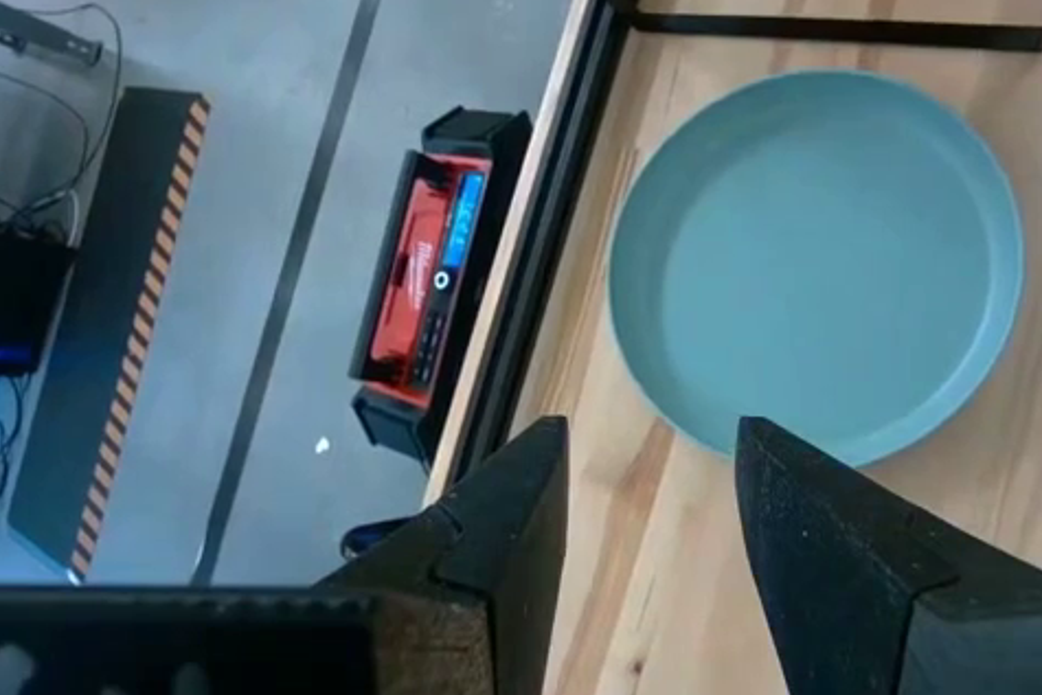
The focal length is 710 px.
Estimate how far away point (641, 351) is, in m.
0.36
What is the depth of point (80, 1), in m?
2.57
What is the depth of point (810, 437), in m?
0.33
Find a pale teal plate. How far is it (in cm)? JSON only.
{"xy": [812, 266], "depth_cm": 33.7}
